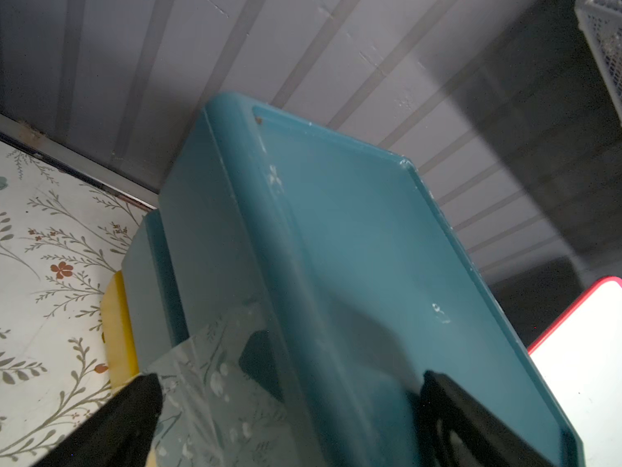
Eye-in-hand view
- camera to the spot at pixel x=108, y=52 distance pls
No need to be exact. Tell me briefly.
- Roughly 22 cm from the viewpoint.
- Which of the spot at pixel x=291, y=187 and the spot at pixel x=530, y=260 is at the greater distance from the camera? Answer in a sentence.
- The more distant is the spot at pixel x=530, y=260.
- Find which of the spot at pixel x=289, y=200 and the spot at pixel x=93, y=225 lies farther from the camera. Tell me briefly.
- The spot at pixel x=93, y=225, I'd say.
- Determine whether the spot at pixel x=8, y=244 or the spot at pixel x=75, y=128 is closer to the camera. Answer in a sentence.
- The spot at pixel x=8, y=244 is nearer the lens.
